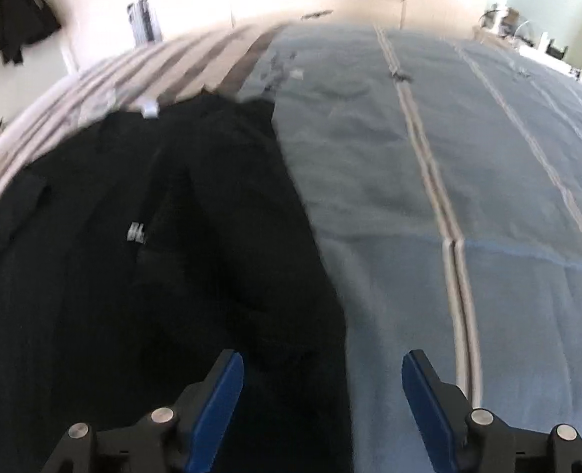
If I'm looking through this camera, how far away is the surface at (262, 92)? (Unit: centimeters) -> approximately 39.2 centimeters
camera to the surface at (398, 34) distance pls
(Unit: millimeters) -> approximately 596 millimeters
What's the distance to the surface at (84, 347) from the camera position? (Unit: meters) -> approximately 0.169 meters
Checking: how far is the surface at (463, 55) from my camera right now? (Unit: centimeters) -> approximately 51.1 centimeters
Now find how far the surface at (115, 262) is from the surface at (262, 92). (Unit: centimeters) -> approximately 29.8 centimeters
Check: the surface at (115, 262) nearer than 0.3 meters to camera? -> yes
